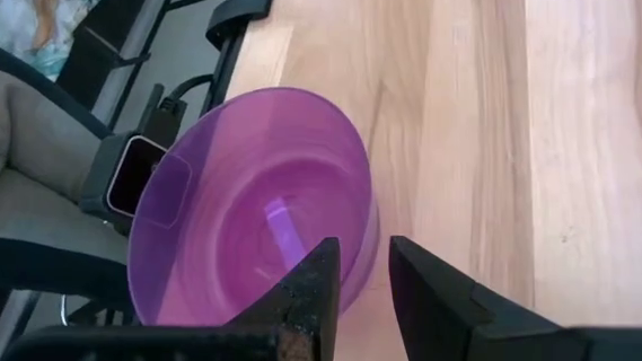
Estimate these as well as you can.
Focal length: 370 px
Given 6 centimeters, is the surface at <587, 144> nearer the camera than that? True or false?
false

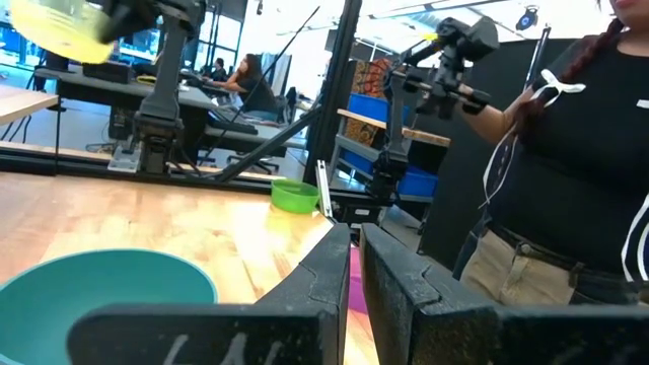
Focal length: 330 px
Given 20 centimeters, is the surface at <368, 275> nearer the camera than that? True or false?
true

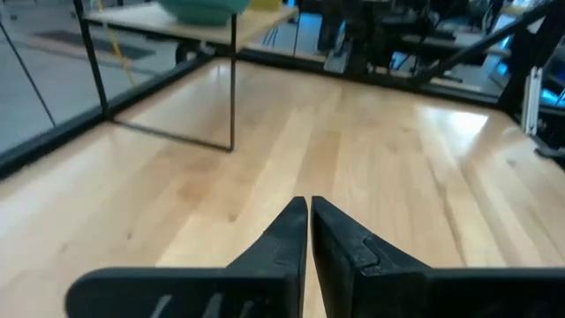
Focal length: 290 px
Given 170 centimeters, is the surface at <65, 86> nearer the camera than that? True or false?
false

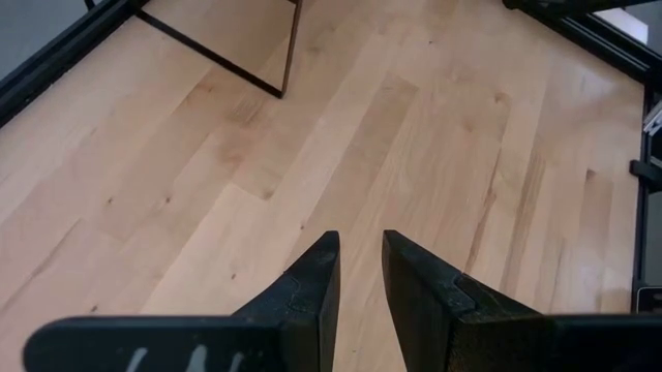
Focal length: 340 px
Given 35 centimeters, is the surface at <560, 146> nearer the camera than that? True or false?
false

